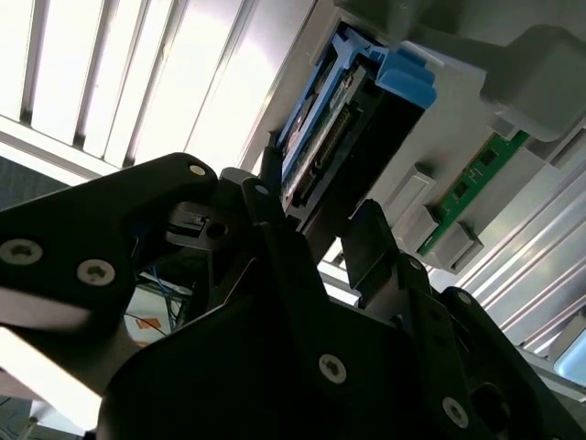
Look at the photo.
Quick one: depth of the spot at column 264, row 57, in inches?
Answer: about 9.7 in
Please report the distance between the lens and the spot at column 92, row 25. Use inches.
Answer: about 9.4 in
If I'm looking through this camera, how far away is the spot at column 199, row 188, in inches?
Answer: about 4.0 in
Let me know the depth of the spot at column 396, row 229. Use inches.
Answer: about 11.8 in
